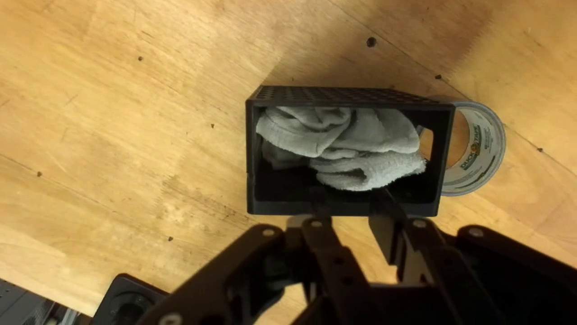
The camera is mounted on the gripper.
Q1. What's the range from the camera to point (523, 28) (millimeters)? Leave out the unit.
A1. 318

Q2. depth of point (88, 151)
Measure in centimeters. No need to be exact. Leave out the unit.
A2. 36

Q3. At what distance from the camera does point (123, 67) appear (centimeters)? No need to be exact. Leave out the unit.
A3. 33

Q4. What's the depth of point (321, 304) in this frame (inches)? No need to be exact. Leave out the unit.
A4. 3

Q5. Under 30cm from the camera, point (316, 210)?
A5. Yep.

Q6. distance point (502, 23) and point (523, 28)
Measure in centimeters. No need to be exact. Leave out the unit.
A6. 2

